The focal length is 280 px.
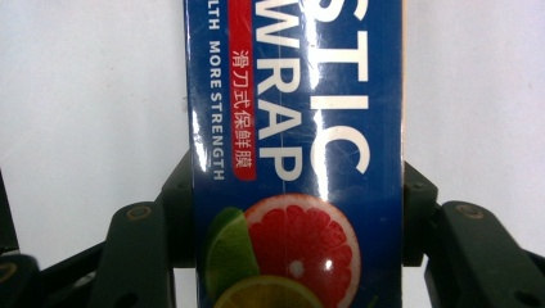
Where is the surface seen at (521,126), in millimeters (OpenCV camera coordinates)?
(207, -24, 230)

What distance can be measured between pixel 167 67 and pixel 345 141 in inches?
7.08

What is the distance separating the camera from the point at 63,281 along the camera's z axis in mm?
63

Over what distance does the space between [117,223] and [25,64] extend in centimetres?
21.6

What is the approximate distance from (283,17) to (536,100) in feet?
0.88

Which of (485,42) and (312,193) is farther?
(485,42)

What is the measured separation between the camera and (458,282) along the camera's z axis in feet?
0.18

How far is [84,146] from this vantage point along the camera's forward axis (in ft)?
0.68

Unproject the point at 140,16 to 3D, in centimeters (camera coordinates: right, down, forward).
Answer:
(-9.9, -10.5, 20.9)

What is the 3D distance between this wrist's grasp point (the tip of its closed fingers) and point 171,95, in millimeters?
139

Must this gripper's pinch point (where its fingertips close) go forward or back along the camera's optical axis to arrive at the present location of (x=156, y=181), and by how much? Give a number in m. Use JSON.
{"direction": "forward", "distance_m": 0.097}

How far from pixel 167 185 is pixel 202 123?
0.02 metres

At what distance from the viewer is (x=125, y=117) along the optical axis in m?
0.21

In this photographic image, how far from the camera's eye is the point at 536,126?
230 mm

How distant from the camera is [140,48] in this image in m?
0.21

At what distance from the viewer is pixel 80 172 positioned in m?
0.21

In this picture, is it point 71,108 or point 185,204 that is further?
point 71,108

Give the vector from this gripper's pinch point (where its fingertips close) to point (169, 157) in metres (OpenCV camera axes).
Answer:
(-0.086, -0.006, 0.096)

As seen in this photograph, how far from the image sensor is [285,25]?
6.9cm

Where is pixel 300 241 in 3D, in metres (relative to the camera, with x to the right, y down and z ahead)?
(0.007, 0.022, 0.071)

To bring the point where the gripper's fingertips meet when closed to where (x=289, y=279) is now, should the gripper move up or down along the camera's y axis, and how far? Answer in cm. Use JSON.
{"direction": "down", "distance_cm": 2.4}

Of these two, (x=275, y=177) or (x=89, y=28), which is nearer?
(x=275, y=177)

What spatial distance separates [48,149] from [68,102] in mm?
39

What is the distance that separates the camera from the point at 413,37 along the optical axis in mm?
219

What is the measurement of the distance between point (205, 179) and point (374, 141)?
45mm
